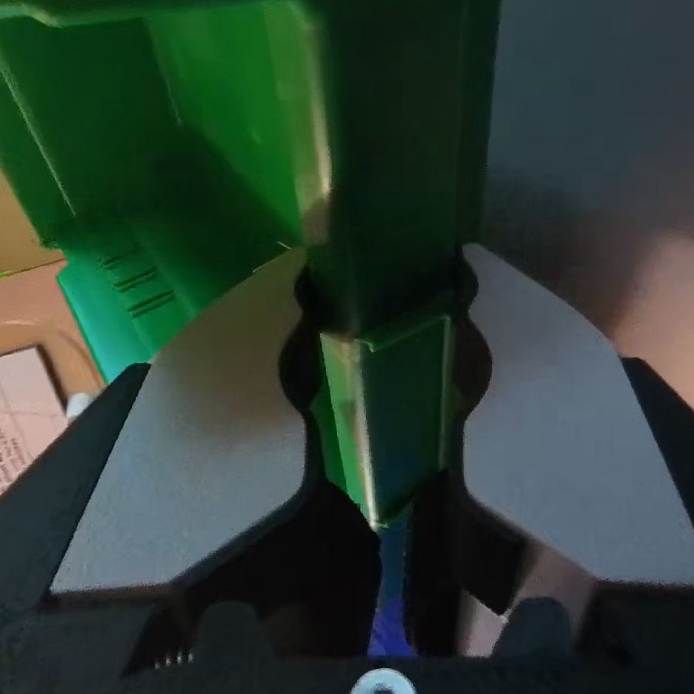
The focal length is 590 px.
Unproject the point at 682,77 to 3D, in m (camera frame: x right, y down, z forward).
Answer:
(0.063, -0.050, 0.102)

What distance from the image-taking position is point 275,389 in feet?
0.29

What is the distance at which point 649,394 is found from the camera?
8.4cm

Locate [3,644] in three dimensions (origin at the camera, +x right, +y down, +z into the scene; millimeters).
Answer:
(-33, 28, 63)

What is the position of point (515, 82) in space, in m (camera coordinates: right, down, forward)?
(0.043, -0.068, 0.143)

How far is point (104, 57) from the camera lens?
0.992 feet

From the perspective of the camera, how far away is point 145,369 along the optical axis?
9.3cm

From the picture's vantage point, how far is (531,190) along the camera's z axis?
15.2cm

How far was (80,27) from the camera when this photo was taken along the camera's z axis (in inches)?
11.29

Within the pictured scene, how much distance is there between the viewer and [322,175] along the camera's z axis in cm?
9.2

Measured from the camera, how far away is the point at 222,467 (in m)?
0.08

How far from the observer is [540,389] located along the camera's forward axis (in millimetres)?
86
